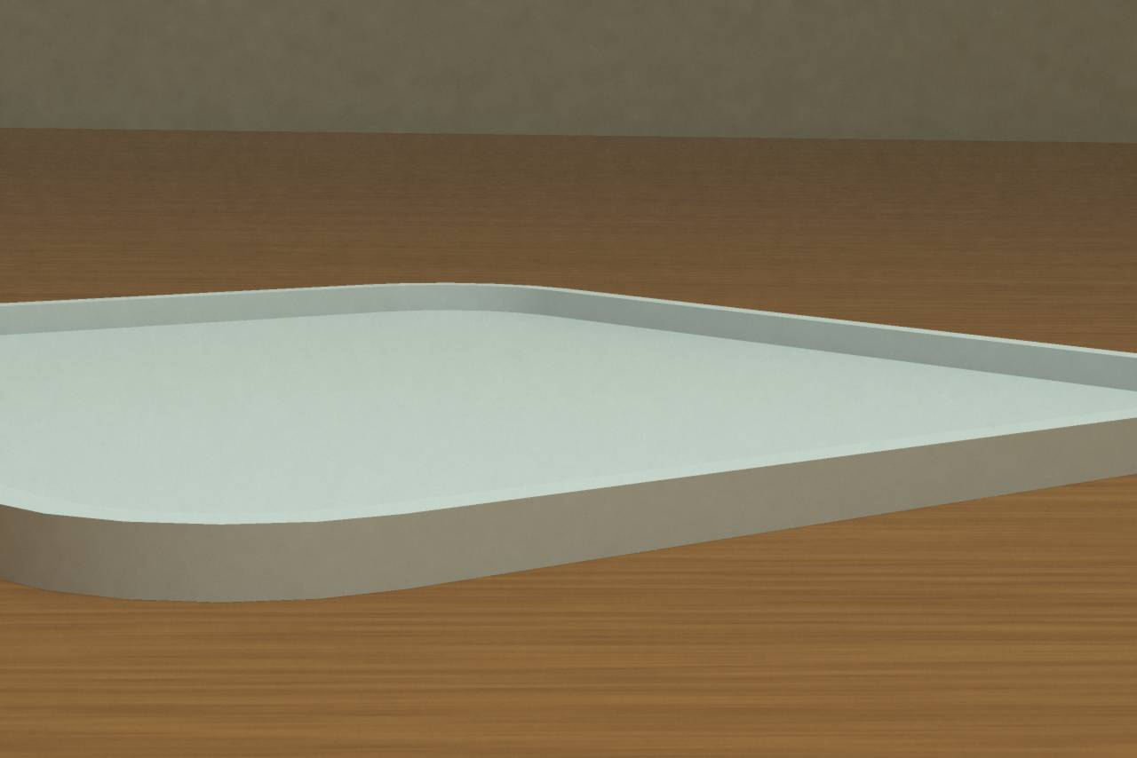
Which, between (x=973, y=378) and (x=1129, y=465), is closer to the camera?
(x=1129, y=465)

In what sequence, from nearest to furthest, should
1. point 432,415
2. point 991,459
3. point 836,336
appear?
point 991,459 < point 432,415 < point 836,336

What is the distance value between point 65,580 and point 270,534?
30 mm

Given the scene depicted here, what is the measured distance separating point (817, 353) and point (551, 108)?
135.15 inches

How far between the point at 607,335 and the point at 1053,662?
36.0 centimetres

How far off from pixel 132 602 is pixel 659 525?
0.084 m

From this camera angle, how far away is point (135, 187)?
5.307ft

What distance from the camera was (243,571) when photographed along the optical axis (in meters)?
0.312

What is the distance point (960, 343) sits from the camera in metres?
0.569

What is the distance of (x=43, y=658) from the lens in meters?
0.280

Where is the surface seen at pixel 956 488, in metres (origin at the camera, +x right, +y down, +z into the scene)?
(0.067, 0.019, 0.397)

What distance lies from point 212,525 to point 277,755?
0.075 metres

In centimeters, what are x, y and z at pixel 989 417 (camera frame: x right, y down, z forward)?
(8.9, 0.8, 48.3)

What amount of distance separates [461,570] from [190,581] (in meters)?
0.040

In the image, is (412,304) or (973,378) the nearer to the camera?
(973,378)

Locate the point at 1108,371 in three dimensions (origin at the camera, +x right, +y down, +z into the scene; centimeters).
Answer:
(12.6, -0.2, 53.6)

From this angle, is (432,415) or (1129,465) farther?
(432,415)

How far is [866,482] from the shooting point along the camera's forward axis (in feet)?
1.252

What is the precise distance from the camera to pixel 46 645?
28.6cm

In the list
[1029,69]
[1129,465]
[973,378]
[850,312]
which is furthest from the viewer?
[1029,69]

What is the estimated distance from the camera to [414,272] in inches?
34.94

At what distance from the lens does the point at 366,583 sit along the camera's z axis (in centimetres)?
31.8

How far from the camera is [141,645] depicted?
28.7cm
